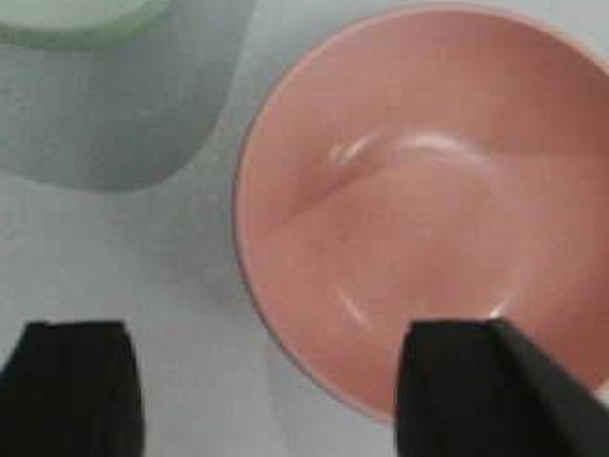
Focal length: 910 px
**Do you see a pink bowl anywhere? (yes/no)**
Yes.

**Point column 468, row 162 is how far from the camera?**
The camera is 12.4 inches from point column 468, row 162.

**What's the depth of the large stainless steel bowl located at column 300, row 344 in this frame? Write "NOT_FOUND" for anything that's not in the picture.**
NOT_FOUND

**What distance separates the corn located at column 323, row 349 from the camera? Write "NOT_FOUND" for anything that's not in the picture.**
NOT_FOUND

